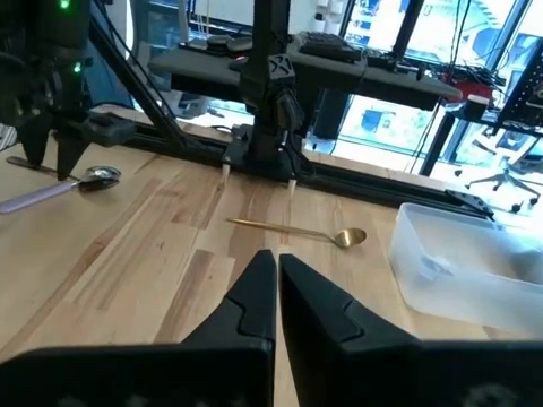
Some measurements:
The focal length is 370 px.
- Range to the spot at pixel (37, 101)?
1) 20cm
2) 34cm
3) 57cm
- 2)
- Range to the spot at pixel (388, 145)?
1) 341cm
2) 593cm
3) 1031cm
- 1)
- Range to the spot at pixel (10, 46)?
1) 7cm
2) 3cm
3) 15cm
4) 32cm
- 4)
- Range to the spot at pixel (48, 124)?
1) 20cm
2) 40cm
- 2)
